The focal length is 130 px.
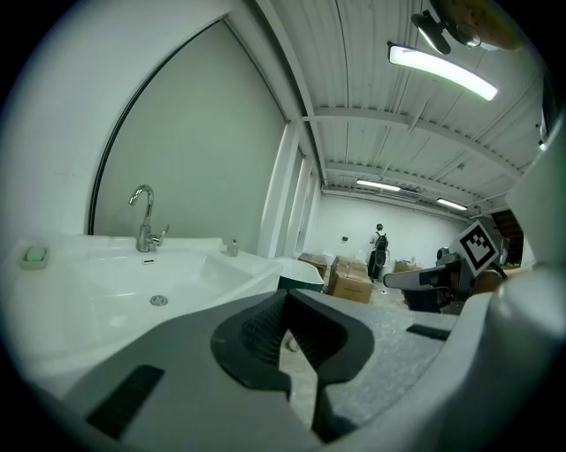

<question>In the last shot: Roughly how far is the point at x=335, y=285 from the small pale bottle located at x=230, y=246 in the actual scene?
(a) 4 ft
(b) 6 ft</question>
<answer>b</answer>
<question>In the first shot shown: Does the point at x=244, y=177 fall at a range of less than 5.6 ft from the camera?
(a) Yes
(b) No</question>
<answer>a</answer>
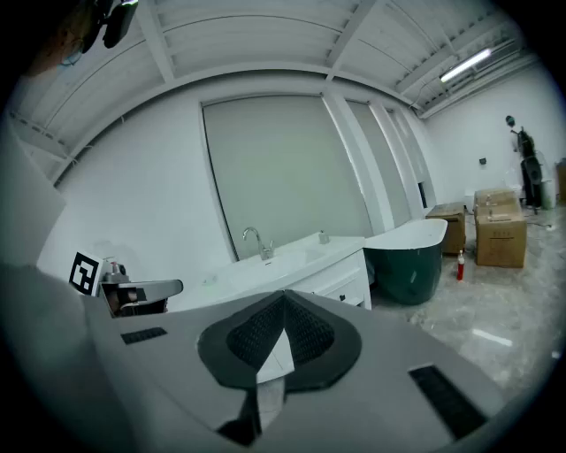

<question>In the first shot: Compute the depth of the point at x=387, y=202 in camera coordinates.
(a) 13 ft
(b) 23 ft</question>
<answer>a</answer>
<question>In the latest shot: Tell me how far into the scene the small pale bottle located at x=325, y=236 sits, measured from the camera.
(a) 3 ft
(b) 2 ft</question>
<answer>a</answer>
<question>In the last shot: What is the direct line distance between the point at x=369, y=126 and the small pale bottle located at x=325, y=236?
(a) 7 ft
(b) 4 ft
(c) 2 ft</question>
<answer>a</answer>
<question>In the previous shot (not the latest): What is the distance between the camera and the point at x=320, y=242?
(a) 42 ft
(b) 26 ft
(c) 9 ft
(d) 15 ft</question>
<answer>d</answer>
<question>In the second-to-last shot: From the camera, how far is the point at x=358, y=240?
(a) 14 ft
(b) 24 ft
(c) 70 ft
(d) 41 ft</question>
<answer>a</answer>
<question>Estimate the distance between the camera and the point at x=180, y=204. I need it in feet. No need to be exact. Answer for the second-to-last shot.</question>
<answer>2 ft.</answer>
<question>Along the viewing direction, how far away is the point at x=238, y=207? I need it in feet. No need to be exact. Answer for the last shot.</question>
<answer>4 ft.</answer>
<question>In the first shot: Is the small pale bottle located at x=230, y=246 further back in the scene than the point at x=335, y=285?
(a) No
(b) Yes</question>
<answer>a</answer>
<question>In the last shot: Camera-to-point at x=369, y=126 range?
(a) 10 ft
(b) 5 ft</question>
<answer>b</answer>
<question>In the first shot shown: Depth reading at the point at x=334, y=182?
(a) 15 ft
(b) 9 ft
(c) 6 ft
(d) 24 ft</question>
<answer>a</answer>
